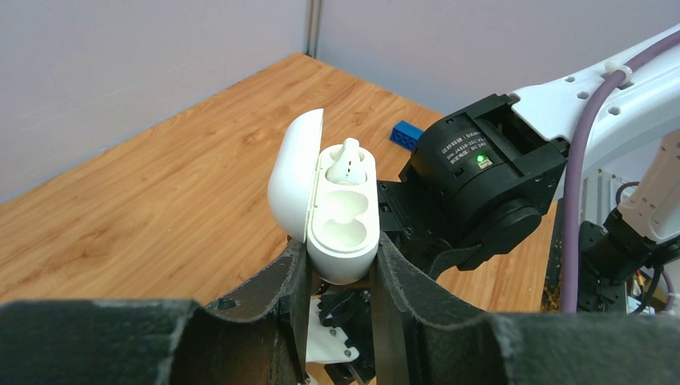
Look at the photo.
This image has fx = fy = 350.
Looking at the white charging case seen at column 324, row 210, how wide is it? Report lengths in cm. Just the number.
5.1
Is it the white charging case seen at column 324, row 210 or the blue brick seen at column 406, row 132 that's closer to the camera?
white charging case
